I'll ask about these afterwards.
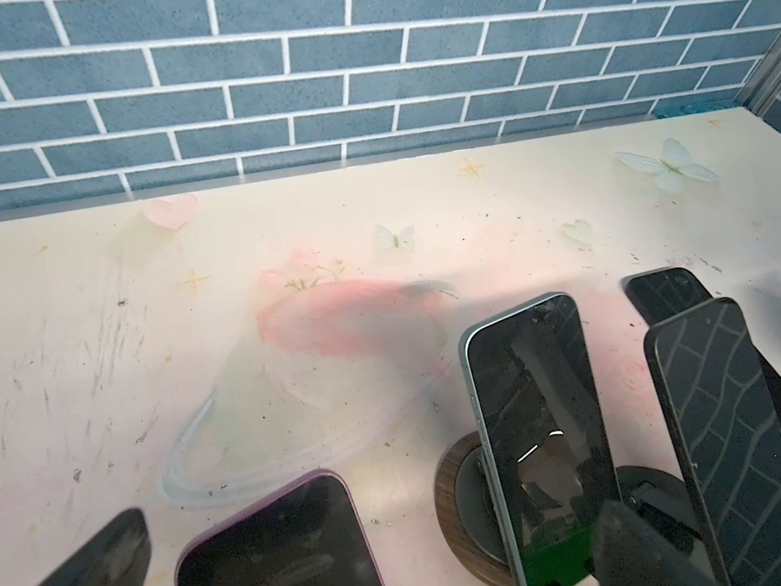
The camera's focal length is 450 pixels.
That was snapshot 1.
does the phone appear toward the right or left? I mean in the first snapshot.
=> Right
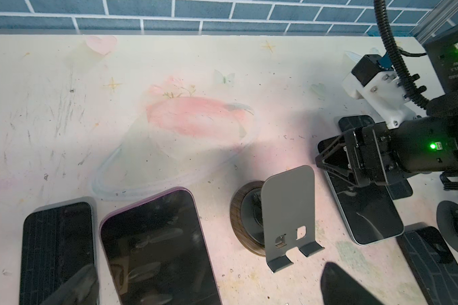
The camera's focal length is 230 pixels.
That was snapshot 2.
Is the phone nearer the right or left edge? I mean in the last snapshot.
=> Left
